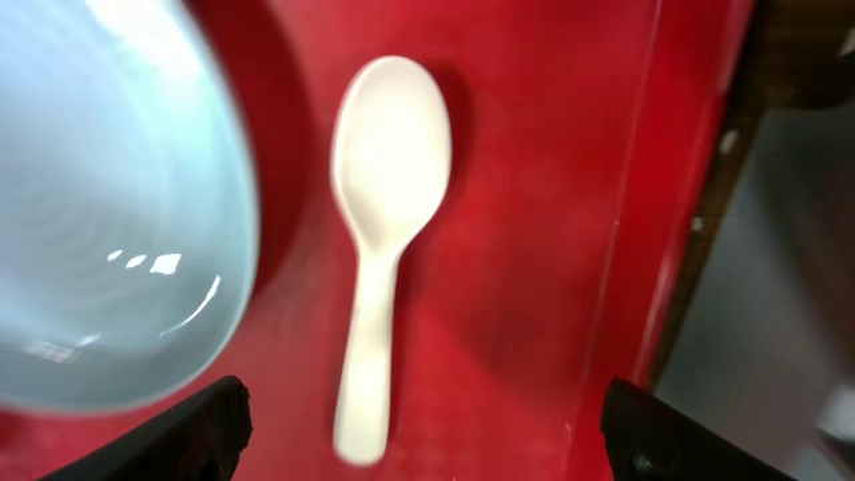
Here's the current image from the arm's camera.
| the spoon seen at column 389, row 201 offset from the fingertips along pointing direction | 0.042 metres. |
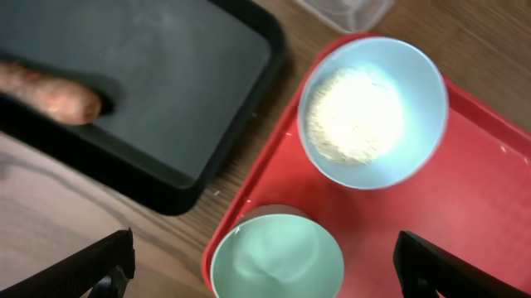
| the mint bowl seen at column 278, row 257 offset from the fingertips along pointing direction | 0.136 metres. |
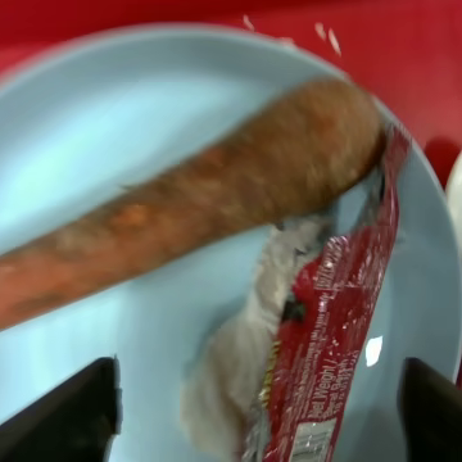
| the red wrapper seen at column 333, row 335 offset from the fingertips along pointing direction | 0.021 metres. |
